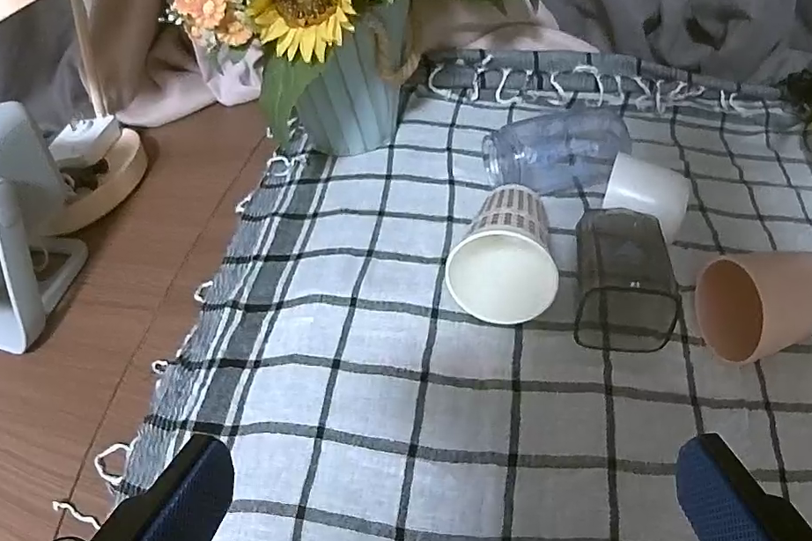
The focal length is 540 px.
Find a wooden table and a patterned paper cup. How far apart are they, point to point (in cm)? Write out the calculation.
Wooden table: at (47, 390), depth ≈ 34.7 cm
Patterned paper cup: at (504, 255), depth ≈ 34.8 cm
Gap in the image plane ≈ 38.1 cm
Depth gap = 34.8 − 34.7 = 0.1 cm
Distance = √(gap in the image plane² + depth gap²) = √(38.1² + 0.1²) = 38.1 cm
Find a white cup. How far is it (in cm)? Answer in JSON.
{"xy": [646, 196], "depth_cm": 38.8}
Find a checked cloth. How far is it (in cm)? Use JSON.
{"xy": [461, 478], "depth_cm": 30.1}
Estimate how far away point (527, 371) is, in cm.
35.2
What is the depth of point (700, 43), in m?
0.545
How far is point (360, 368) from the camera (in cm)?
35.7
